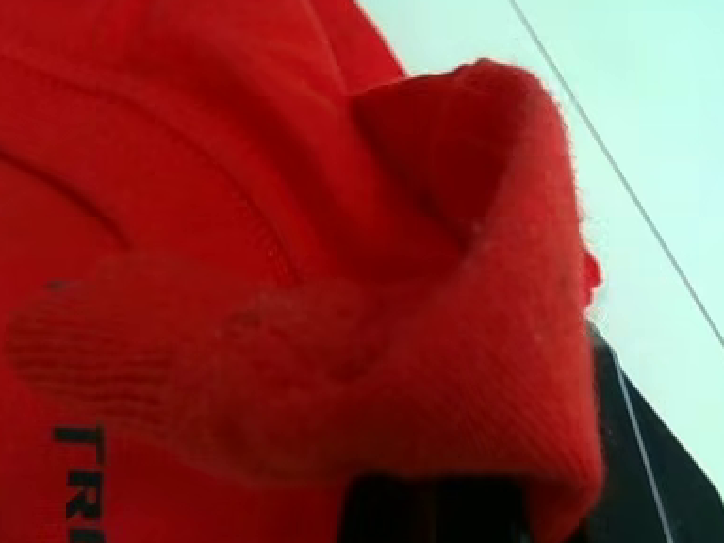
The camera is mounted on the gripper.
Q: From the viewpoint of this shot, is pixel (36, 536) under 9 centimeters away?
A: no
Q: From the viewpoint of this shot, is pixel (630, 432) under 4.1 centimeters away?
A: no
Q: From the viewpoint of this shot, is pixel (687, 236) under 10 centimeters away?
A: no
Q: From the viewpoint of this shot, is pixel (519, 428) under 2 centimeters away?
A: no
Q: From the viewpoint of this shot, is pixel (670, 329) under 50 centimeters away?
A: yes
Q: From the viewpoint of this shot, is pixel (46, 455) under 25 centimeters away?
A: yes
